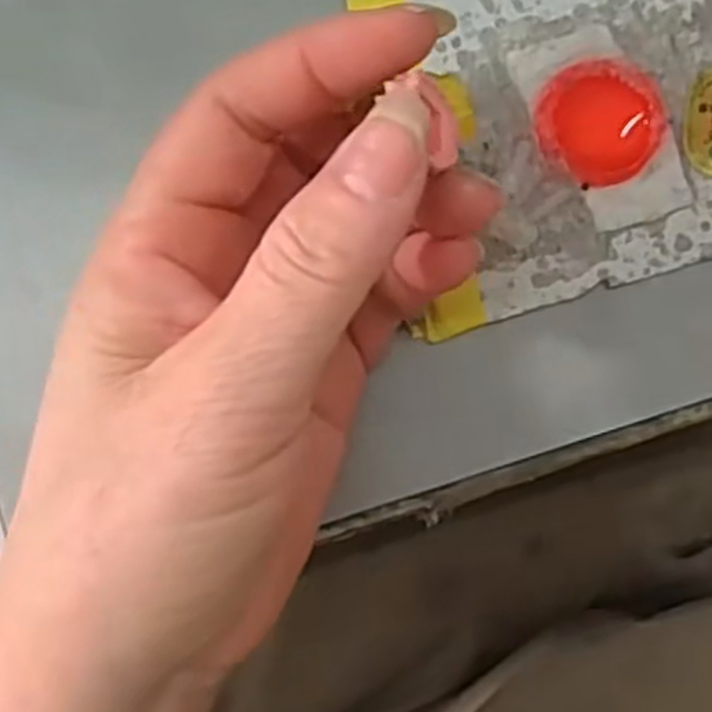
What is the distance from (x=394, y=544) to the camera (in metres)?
0.328

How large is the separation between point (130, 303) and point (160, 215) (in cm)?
1.8

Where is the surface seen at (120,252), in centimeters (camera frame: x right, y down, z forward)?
(-4.5, -2.0, 17.5)

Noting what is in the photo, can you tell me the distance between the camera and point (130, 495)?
0.162 meters

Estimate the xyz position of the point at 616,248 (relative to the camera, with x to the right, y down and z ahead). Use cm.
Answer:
(6.5, -2.7, 22.4)

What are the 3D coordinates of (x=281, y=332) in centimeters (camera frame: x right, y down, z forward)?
(-1.3, -0.5, 15.9)

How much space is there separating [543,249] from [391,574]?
0.150 metres

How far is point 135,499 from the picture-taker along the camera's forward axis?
0.531 ft

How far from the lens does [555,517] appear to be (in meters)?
0.324

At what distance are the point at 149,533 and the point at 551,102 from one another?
13.6cm

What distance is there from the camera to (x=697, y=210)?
222 mm

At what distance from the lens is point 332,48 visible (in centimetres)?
16.9

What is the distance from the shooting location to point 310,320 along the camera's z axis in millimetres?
160

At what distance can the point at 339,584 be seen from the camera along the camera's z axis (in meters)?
0.332

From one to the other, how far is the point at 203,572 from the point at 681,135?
152 millimetres

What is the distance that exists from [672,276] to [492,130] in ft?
0.188

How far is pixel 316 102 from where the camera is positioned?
17.5 centimetres
